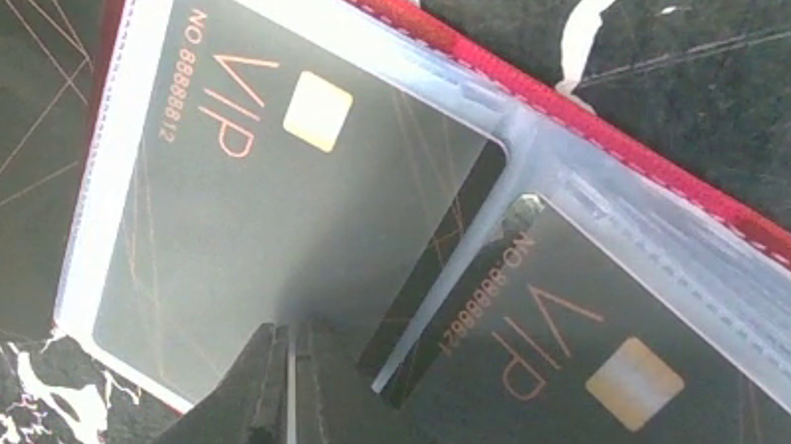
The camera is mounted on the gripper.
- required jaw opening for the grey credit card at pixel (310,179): 0.05 m.
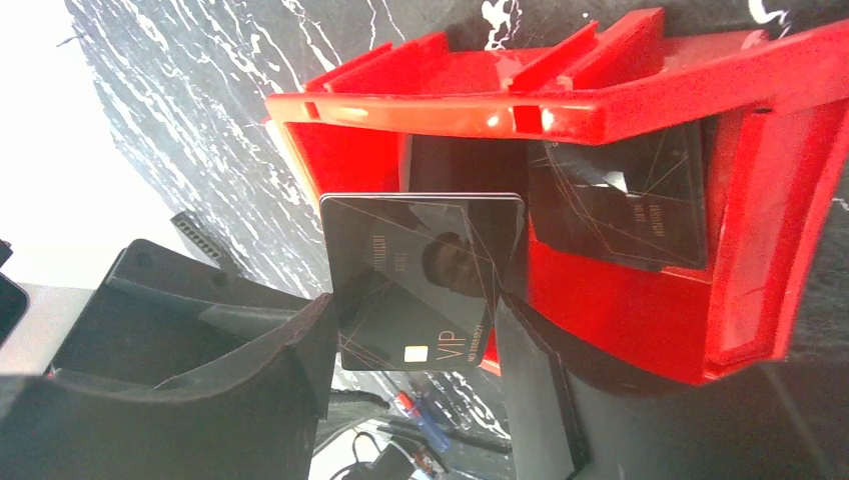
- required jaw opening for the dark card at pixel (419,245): 0.05 m.
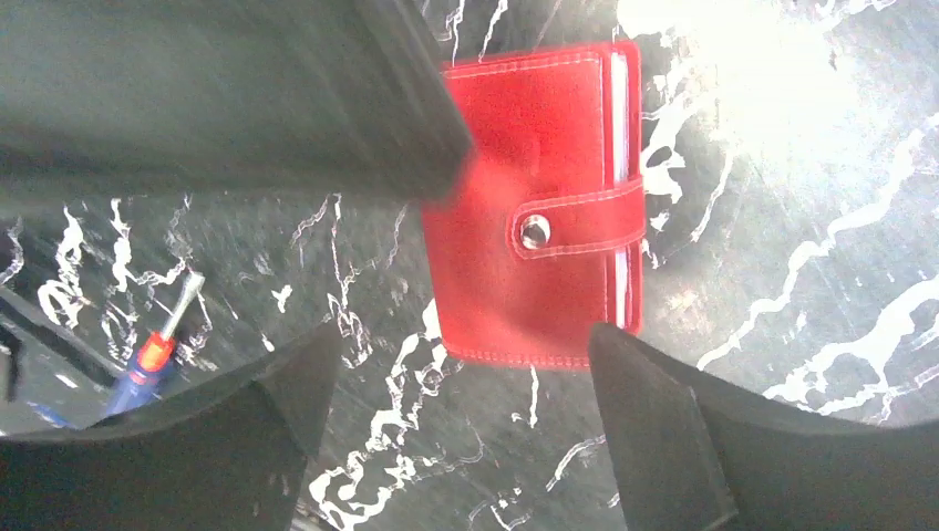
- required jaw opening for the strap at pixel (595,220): 0.02 m.
